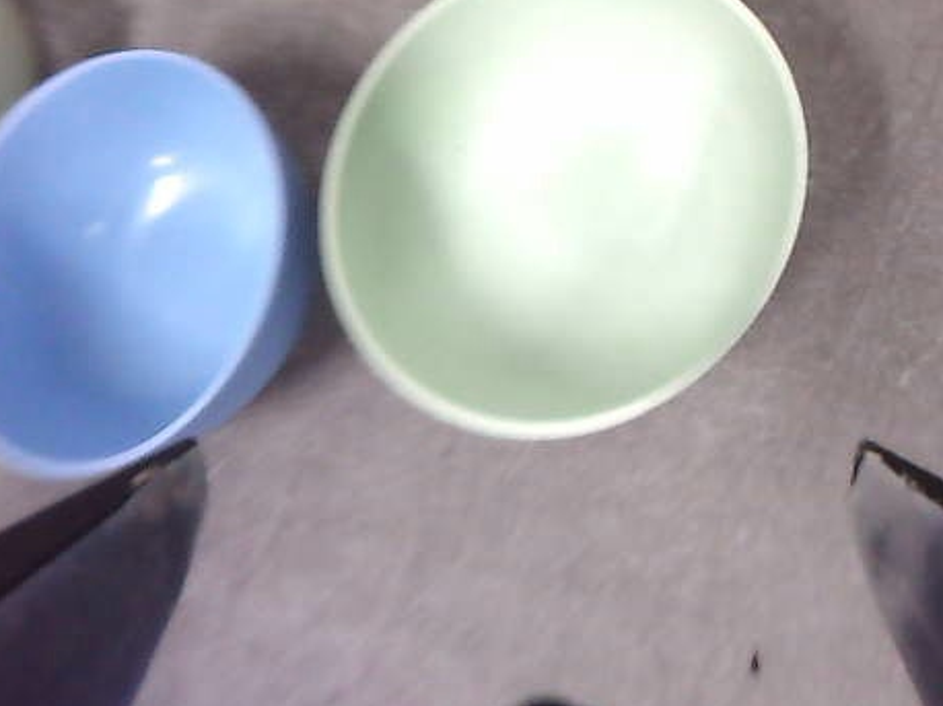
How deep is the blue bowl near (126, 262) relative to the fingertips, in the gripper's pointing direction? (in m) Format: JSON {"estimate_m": 0.217}
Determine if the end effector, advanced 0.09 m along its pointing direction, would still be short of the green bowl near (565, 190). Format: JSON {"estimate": true}
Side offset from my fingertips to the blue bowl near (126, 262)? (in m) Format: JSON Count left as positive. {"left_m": 0.153}
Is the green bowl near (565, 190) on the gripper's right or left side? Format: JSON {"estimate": "right"}
